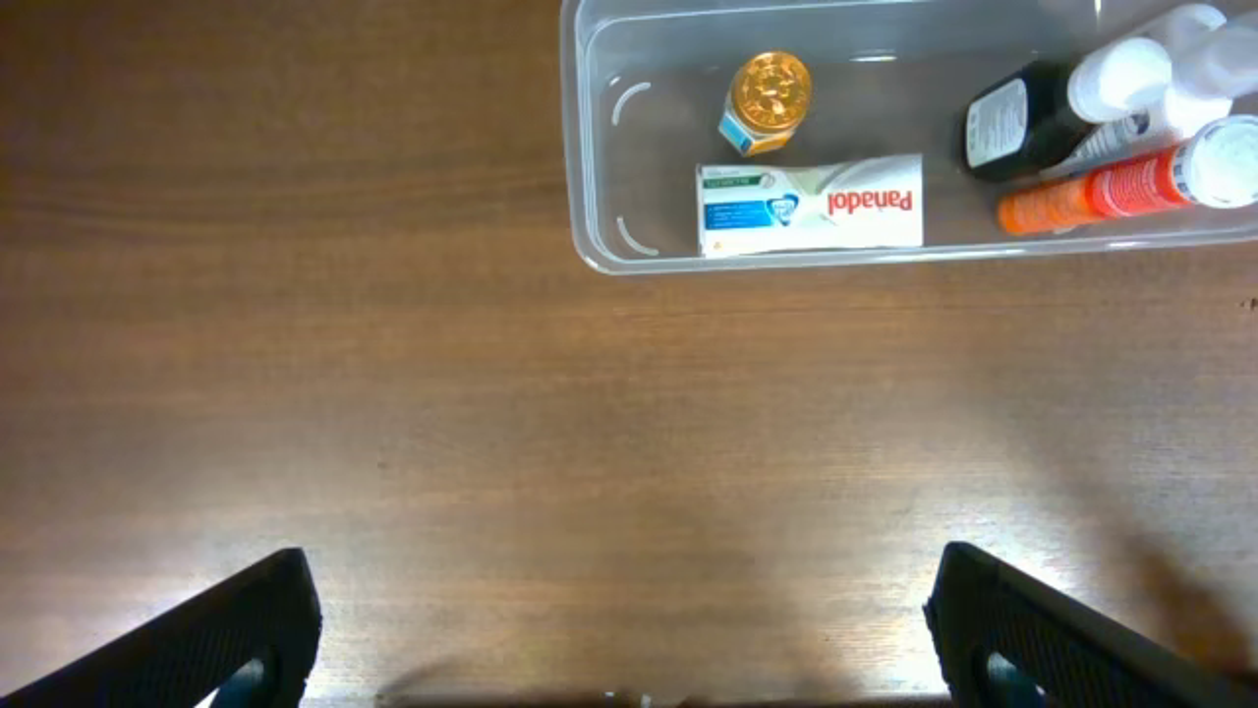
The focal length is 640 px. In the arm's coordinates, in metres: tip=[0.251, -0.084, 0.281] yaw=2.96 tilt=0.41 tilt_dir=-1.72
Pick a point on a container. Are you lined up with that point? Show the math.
Container: at (901, 58)
Spot straight below the gripper: (636, 389)
Error right in the picture ≈ 0.152 m
Error up in the picture ≈ 0.196 m
Picture right, in the arm's axes = (cos(yaw), sin(yaw)) = (cos(2.96), sin(2.96)) = (-0.984, 0.181)
Picture up, in the arm's axes = (-sin(yaw), cos(yaw)) = (-0.181, -0.984)
Move = error right × picture right + error up × picture up = 0.152 × (-0.984, 0.181) + 0.196 × (-0.181, -0.984) = (-0.185, -0.165) m
Goal = tip + move = (0.251, -0.084) + (-0.185, -0.165) = (0.066, -0.249) m
Distance to move = √((-0.185)² + (-0.165)²) = 0.248 m
Lined up (within 0.02 m)? 0.248 ≥ 0.02, so no
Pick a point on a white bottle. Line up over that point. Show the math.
White bottle: at (1211, 48)
Spot straight below the gripper: (636, 389)
Error right in the picture ≈ 0.232 m
Error up in the picture ≈ 0.152 m
Picture right, in the arm's axes = (cos(yaw), sin(yaw)) = (cos(2.96), sin(2.96)) = (-0.984, 0.181)
Picture up, in the arm's axes = (-sin(yaw), cos(yaw)) = (-0.181, -0.984)
Move = error right × picture right + error up × picture up = 0.232 × (-0.984, 0.181) + 0.152 × (-0.181, -0.984) = (-0.256, -0.108) m
Goal = tip + move = (0.251, -0.084) + (-0.256, -0.108) = (-0.005, -0.192) m
Distance to move = √((-0.256)² + (-0.108)²) = 0.278 m
Lined up before the move (within 0.02 m)? 0.278 ≥ 0.02, so no
